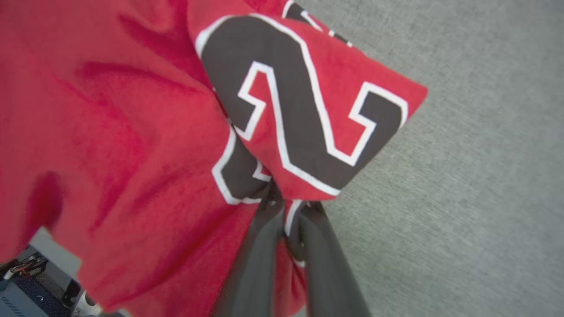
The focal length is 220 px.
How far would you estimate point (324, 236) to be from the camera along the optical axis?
0.227 ft

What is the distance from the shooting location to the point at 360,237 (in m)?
0.105

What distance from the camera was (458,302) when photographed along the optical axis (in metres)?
0.102

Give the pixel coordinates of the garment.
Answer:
[132,132]

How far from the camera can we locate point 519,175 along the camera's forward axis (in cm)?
9.7

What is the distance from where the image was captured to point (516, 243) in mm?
98

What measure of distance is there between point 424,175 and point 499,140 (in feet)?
0.128

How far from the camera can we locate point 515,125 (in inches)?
3.82

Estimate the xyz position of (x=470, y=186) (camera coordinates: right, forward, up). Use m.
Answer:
(0.089, 0.099, -0.014)

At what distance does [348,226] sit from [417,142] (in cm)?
5.1

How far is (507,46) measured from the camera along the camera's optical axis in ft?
0.321

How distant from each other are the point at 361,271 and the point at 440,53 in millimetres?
112

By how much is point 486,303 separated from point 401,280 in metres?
0.045

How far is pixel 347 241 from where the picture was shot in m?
0.105

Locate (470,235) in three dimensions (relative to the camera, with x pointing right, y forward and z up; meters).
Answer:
(0.091, 0.099, -0.037)
